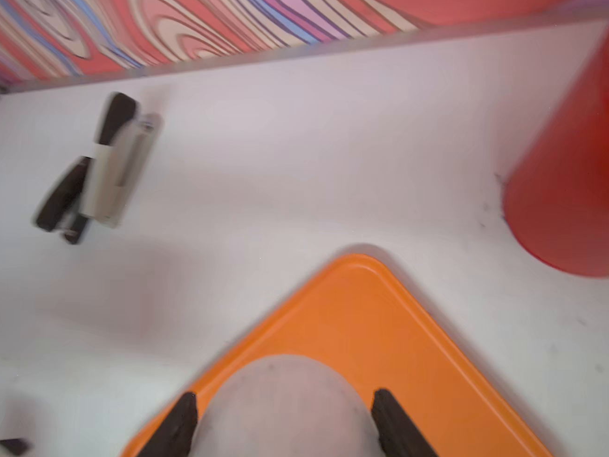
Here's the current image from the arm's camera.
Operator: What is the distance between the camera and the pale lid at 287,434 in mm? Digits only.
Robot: 75
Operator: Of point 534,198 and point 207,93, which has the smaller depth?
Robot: point 534,198
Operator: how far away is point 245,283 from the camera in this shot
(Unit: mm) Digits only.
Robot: 315
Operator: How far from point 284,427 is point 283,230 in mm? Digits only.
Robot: 251
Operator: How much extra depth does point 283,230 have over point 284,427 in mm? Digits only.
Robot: 246
